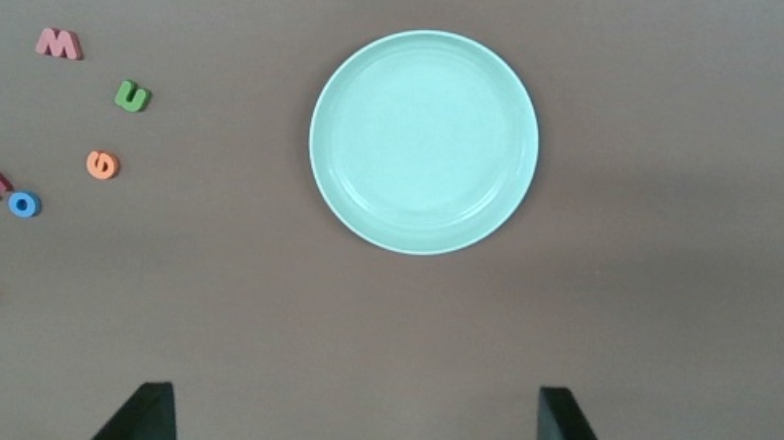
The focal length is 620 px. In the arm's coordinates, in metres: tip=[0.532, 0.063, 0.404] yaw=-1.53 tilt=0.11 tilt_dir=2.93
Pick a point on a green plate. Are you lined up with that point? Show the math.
Green plate: at (422, 144)
Where the gripper would land: (398, 144)
Offset right in the image ~ 0.021 m
Offset up in the image ~ 0.000 m
Image right, in the arm's axes = (cos(yaw), sin(yaw)) = (cos(-1.53), sin(-1.53)) = (0.041, -0.999)
Image up, in the arm's axes = (-sin(yaw), cos(yaw)) = (0.999, 0.041)
Move = offset right * image right + offset up * image up = 0.021 * (0.041, -0.999) + 0.000 * (0.999, 0.041) = (0.001, -0.021) m
Target = tip + move = (0.532, 0.063) + (0.001, -0.021) = (0.533, 0.042) m
Distance to move = sqrt(0.001**2 + (-0.021)**2) = 0.021 m
Lined up (within 0.02 m)? 0.021 >= 0.02, so no
